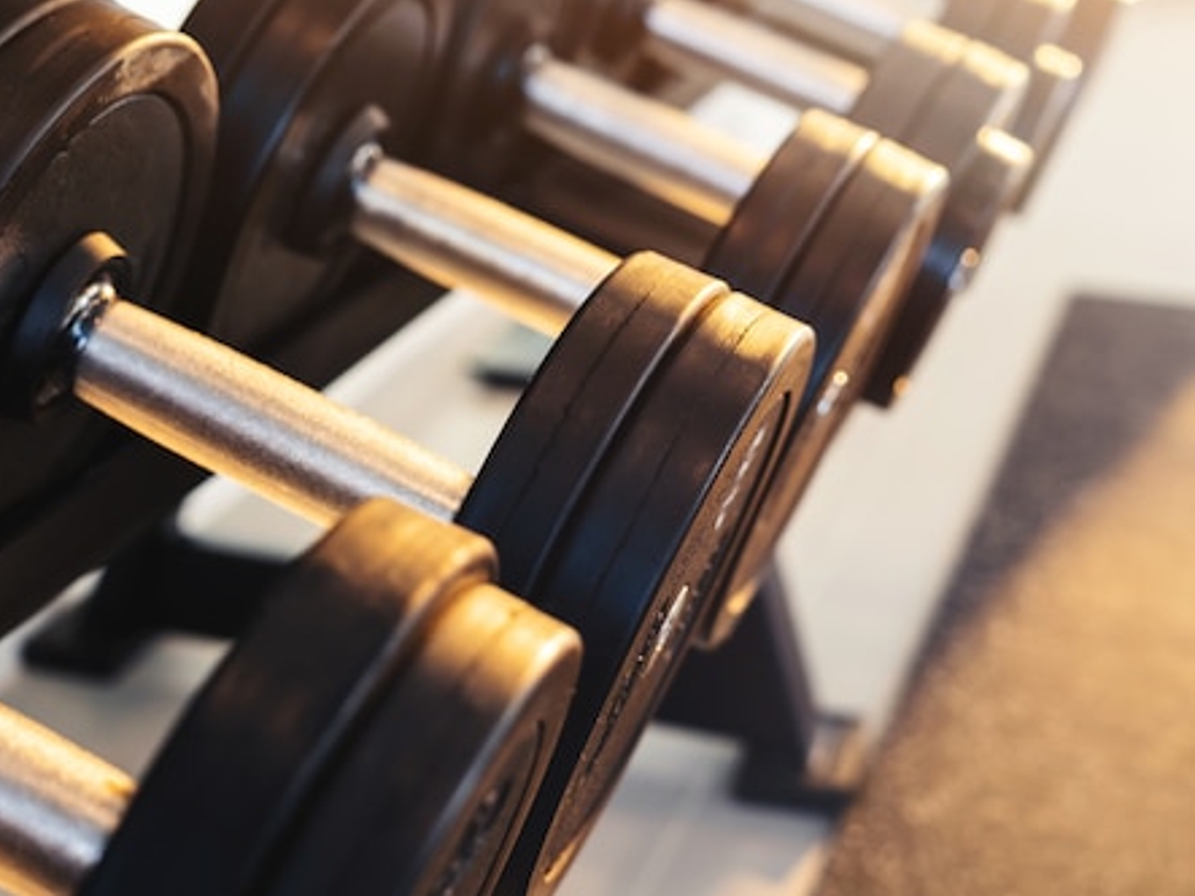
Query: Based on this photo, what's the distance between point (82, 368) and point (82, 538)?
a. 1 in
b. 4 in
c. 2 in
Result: b.
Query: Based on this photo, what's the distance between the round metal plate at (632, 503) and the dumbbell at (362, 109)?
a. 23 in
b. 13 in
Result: b.
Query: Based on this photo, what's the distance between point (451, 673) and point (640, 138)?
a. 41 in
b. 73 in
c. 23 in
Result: c.
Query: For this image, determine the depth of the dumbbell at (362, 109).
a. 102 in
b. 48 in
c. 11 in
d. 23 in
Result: b.
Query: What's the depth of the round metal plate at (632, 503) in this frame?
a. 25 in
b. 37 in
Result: b.
